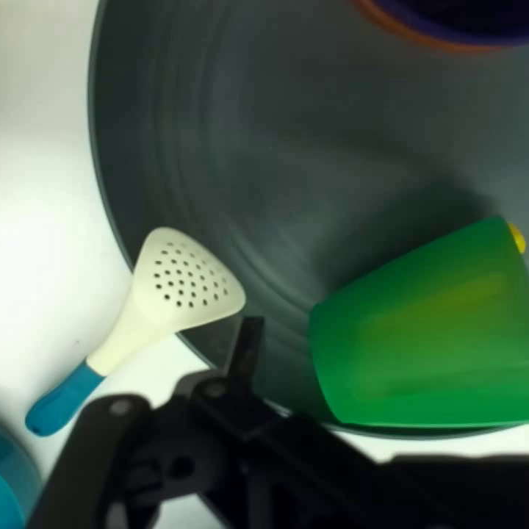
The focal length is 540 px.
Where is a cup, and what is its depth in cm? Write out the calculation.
Position in the image: (433, 331)
Endpoints: (406, 254), (452, 430)
Apparent size = sqrt((452 - 406)**2 + (430 - 254)**2) = 182 px
Real size ~ 6.7 cm
Distance from the camera = focal length * real size / apparent size = 540 * 6.7 / 182 = 19.9 cm
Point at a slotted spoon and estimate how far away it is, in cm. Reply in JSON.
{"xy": [181, 282], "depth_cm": 19.0}
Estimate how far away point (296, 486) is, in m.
0.084
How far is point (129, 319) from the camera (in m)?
0.206
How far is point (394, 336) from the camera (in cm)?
19.3
